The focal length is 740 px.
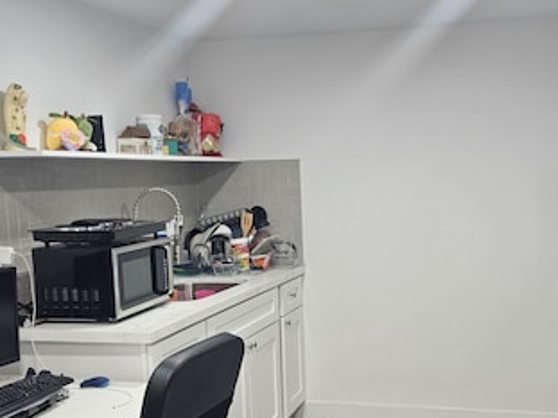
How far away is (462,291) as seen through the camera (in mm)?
4149

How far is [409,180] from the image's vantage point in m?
4.23

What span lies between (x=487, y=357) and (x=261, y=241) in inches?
58.1

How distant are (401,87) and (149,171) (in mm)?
1464

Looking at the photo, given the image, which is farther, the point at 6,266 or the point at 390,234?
the point at 390,234

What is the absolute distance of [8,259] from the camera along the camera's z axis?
289 cm

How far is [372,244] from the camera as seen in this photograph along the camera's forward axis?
14.2 feet

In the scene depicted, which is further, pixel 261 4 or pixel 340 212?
pixel 340 212

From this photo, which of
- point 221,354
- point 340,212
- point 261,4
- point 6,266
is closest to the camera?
point 221,354

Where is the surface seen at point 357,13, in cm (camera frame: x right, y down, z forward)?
(41, -99, 386)

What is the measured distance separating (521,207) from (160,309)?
207 centimetres

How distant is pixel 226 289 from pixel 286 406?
90 centimetres

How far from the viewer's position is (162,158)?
3650 mm

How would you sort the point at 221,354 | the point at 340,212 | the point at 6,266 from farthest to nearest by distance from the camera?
the point at 340,212 → the point at 6,266 → the point at 221,354

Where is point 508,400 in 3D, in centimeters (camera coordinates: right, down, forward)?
(132, 110, 409)

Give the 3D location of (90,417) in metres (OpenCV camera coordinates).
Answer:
(-0.57, 0.64, 2.29)

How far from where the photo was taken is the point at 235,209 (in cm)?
457

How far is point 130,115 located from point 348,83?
124 cm

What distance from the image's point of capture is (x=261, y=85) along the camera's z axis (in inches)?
176

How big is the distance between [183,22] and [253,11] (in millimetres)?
446

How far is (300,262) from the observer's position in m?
4.45

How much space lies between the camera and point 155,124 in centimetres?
386

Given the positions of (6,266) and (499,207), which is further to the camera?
(499,207)
